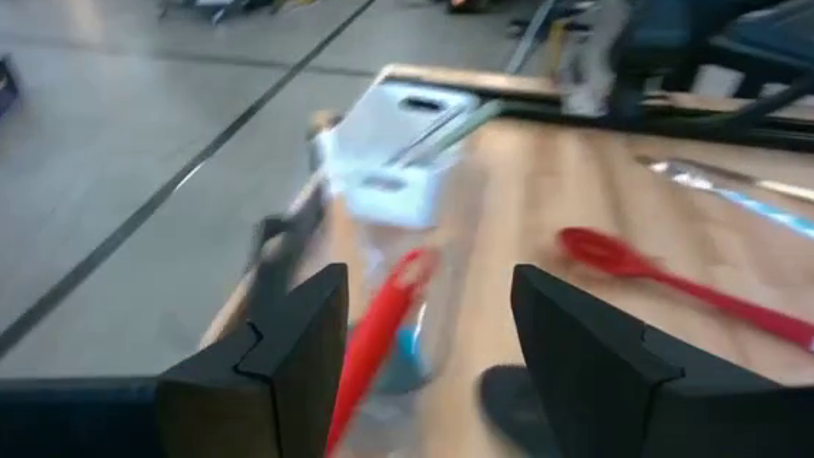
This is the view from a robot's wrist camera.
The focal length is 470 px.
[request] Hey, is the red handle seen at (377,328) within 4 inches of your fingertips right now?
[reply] Nope.
